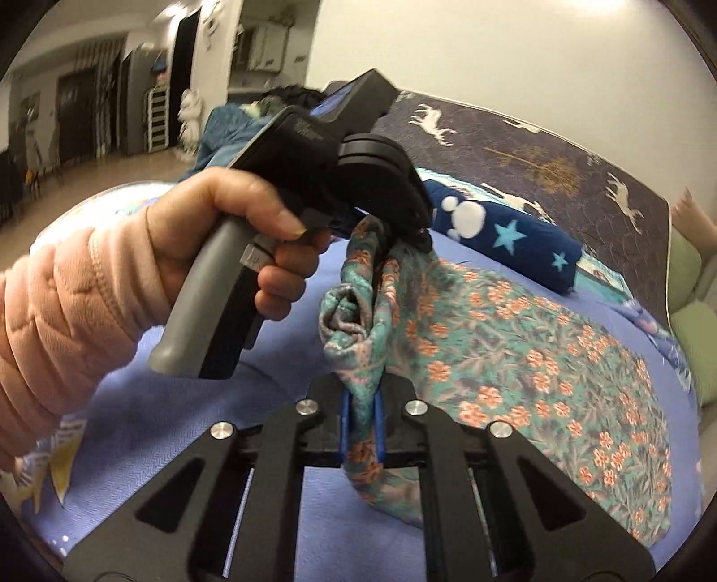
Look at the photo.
Operator: How far is the spot at (308, 292) from the spot at (541, 379) in inches?
Robot: Around 9.2 inches.
Operator: How far is the spot at (469, 141) from the spot at (347, 374) in inches?
Robot: Around 48.0 inches.
Operator: How far is the spot at (473, 274) from the spot at (477, 174) in inches?
Robot: Around 31.9 inches.
Operator: When you look at this photo, can you tell me which of the two, the spot at (541, 379) or the spot at (473, 274), is positioned farther away from the camera that took it?
Robot: The spot at (473, 274).
Operator: the spot at (469, 141) further than 98 inches from cam
(yes/no)
Robot: No.
